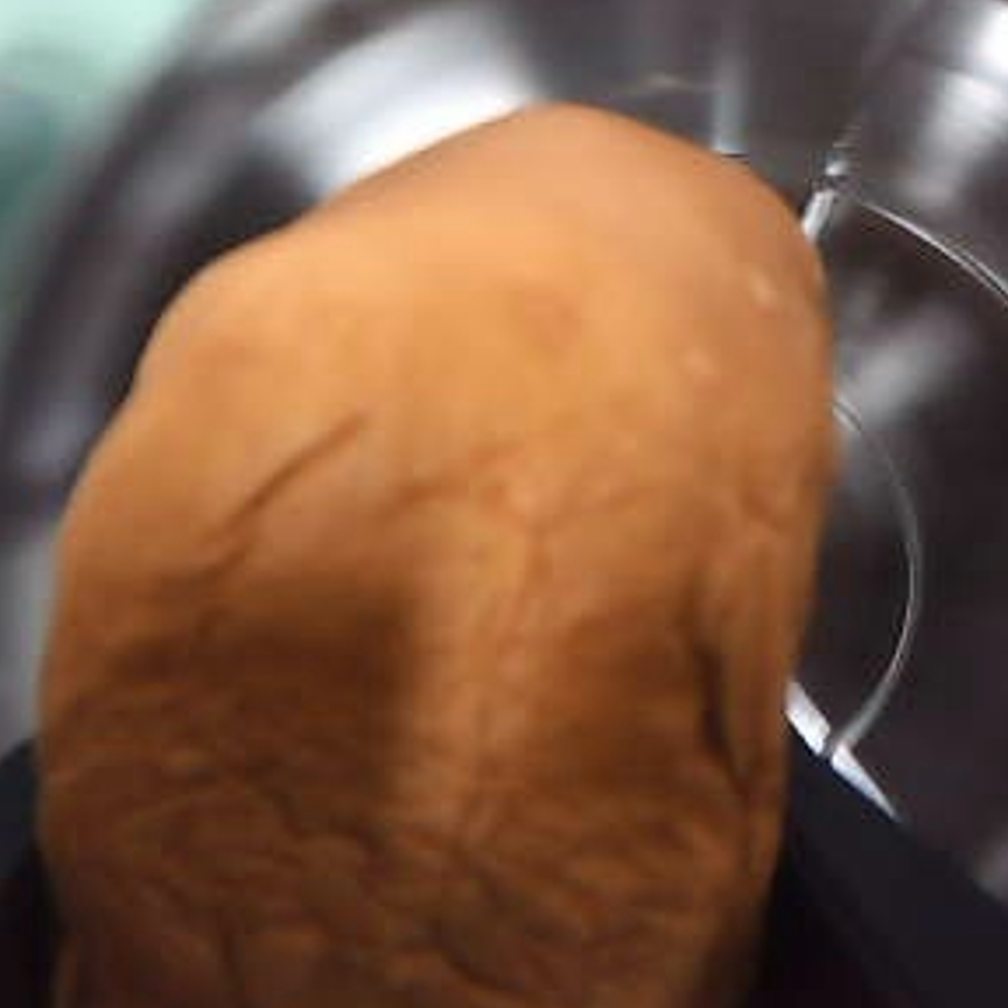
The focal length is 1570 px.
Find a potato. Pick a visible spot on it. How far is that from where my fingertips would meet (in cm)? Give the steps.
Where the fingertips would meet: pixel (397, 748), depth ≈ 12.3 cm
Potato: pixel (428, 673), depth ≈ 8.1 cm
Forward = object depth - fingertip depth = 8.1 - 12.3 = -4.2 cm
Right of the fingertips ≈ 0.1 cm
Down from the fingertips ≈ -1.4 cm
Distance = √(forward² + right² + down²) = √((-4.2)² + 0.1² + (-1.4)²) = 4.4 cm
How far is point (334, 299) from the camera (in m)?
0.09
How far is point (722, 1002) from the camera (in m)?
0.09
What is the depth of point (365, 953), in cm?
8.3
